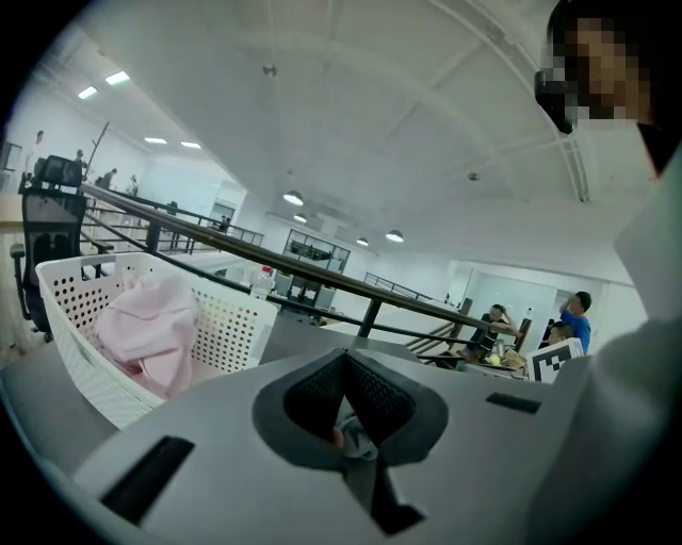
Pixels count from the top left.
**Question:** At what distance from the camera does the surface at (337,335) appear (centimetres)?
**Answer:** 75 cm

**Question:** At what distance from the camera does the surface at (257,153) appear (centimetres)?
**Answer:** 319 cm

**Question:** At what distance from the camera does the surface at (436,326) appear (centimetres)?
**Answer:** 289 cm

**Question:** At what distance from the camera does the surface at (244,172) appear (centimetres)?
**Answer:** 330 cm

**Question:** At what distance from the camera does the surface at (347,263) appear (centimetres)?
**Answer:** 771 cm

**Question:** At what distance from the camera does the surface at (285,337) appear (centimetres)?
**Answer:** 56 cm

